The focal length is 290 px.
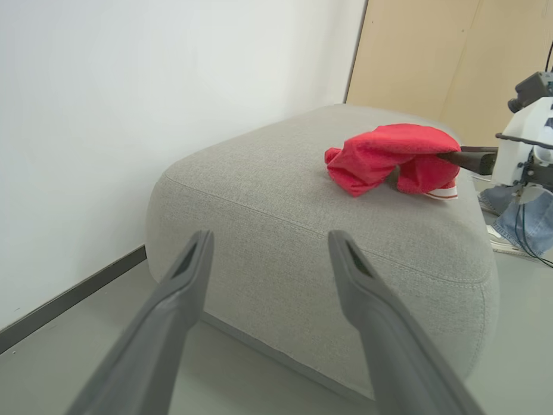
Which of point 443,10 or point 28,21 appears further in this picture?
point 443,10

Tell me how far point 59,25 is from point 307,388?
2.501ft

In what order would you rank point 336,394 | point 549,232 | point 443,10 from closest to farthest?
point 336,394 → point 549,232 → point 443,10

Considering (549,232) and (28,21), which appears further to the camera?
(549,232)

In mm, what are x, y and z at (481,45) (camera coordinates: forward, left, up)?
(1608, -1158, 921)

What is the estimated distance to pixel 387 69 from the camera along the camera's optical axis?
1.825 metres

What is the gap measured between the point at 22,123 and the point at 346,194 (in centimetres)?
52.9

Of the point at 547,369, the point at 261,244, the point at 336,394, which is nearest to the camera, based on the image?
the point at 261,244

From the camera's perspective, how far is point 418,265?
0.353m

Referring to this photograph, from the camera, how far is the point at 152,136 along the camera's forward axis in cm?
69.2

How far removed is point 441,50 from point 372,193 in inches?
68.64

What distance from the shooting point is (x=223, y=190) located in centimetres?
44.5

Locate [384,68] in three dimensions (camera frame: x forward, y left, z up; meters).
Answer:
(1.830, -0.679, 0.874)

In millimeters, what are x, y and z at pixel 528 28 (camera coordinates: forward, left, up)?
(1496, -1351, 964)

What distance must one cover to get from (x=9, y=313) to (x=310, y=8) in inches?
53.36

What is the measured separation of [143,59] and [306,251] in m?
0.537

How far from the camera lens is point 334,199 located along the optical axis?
423 millimetres

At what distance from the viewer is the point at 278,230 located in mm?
402

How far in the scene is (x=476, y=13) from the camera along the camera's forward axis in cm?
156.0

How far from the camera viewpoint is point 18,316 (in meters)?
0.532

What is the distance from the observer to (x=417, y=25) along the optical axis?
5.521 ft

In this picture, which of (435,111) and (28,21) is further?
(435,111)

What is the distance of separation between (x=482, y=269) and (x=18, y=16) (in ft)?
2.422
